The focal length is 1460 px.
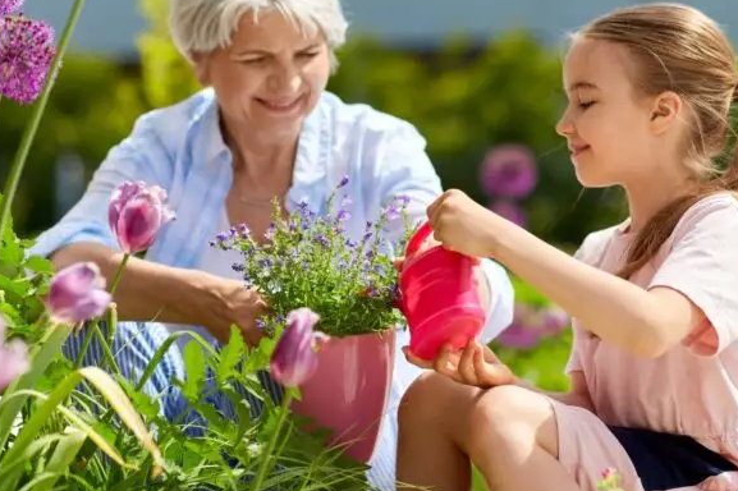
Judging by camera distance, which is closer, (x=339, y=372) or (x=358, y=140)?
(x=339, y=372)

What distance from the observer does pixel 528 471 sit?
2.05m

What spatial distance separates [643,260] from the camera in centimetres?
225

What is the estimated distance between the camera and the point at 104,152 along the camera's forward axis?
38.9ft

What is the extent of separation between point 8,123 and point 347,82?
3381 mm

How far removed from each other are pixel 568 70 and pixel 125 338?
85 centimetres

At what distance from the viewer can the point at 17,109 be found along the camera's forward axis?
12870 millimetres

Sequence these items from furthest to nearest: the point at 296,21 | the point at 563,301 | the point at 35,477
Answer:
the point at 296,21, the point at 563,301, the point at 35,477

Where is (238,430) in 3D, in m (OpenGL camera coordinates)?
(-0.17, -0.24, -1.93)

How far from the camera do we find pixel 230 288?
7.65 feet

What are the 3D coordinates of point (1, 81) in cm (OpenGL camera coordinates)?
(-47, 21, -185)

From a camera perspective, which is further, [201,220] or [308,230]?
[201,220]

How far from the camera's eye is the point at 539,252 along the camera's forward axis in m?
2.02

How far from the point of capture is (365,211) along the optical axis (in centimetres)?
282

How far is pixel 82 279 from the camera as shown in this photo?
1.45m

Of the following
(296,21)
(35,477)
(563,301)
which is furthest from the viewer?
(296,21)

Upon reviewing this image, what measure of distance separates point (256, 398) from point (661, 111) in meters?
0.77

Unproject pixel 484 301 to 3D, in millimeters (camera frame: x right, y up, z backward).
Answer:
(184, -89, -2346)

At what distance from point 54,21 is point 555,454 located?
56.5 feet

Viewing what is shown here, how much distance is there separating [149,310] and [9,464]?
94 centimetres

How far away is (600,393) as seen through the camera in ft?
7.69

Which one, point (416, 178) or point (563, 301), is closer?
point (563, 301)

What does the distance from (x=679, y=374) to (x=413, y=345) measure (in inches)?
16.4
